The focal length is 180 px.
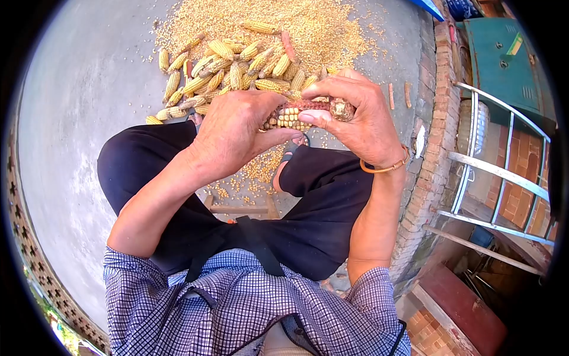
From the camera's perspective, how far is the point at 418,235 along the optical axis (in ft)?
3.142

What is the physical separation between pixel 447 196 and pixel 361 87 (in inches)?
54.17

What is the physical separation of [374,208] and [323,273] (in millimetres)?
218

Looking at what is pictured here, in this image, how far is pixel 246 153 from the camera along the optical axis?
0.181 meters

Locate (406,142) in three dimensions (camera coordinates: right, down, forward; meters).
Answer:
(0.669, -0.188, 0.834)

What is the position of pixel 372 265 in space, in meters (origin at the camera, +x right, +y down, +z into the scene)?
(0.159, 0.162, 0.276)

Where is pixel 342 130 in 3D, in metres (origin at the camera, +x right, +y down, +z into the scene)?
(0.062, -0.049, 0.186)

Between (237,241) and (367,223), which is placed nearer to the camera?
(367,223)

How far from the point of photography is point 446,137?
77.4cm

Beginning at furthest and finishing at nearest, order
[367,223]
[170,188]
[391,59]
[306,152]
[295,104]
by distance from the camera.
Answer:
[391,59] → [306,152] → [367,223] → [295,104] → [170,188]

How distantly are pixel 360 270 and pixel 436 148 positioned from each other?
3.183 ft

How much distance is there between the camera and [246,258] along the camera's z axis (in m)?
0.320

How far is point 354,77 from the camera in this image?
0.188m

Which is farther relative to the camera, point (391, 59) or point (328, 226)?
point (391, 59)

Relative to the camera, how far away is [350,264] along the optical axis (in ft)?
1.040

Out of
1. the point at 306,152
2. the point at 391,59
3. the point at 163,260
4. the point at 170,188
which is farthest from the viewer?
the point at 391,59

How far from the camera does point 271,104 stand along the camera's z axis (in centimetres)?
17.6

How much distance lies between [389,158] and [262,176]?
1.942 feet

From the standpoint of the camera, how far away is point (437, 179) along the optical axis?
0.836 metres

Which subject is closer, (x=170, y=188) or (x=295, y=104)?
(x=170, y=188)

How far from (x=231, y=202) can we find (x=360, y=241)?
579 mm

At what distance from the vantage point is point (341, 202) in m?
0.333

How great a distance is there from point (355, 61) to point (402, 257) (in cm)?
124.6
